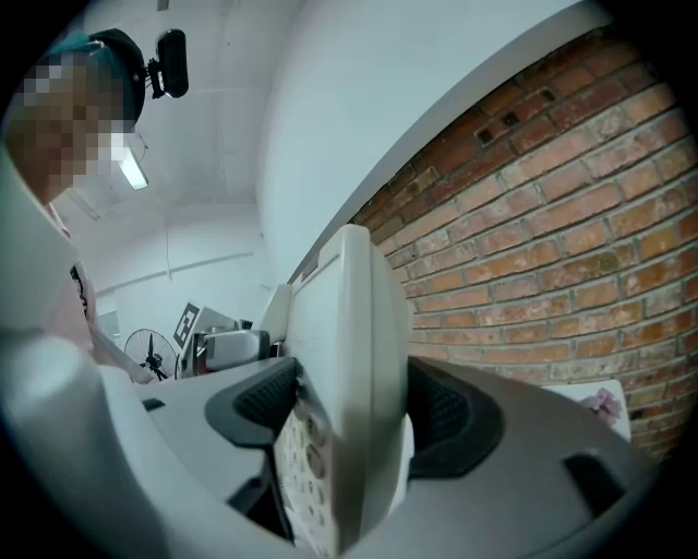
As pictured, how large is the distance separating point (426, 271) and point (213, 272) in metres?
2.485

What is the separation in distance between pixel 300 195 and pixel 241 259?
5.906 feet

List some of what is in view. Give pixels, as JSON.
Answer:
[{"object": "keypad", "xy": [310, 468]}]

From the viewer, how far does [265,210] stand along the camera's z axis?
5.575 feet

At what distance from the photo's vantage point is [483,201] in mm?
296

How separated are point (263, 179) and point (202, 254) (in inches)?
53.44

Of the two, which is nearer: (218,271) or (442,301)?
(442,301)

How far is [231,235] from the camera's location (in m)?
2.075

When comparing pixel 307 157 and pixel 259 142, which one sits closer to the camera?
pixel 307 157

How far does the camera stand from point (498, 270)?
11.93 inches

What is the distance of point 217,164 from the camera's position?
1.493 m

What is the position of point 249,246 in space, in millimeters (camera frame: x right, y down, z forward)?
(-1436, -457, 2153)

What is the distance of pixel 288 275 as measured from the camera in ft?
4.461

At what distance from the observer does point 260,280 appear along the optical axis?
2.112 meters

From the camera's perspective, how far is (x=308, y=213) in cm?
74.5

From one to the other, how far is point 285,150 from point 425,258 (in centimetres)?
104.2

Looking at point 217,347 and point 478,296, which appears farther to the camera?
point 478,296

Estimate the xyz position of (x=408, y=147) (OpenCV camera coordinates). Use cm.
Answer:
(14.4, -31.2, 32.4)
